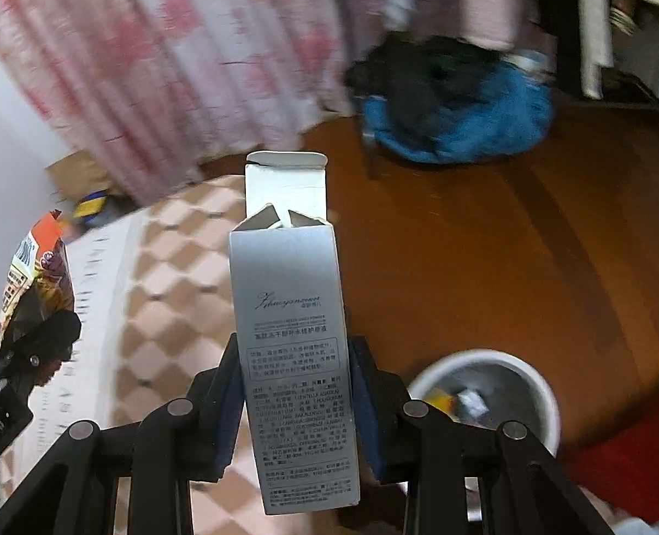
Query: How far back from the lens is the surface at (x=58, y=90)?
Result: About 0.604 m
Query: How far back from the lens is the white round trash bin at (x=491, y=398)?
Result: About 0.530 m
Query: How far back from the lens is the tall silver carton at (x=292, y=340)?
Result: About 0.106 m
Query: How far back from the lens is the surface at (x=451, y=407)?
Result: About 0.564 m
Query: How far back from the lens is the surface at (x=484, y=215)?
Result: About 0.872 m
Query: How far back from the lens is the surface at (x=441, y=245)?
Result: About 0.858 m
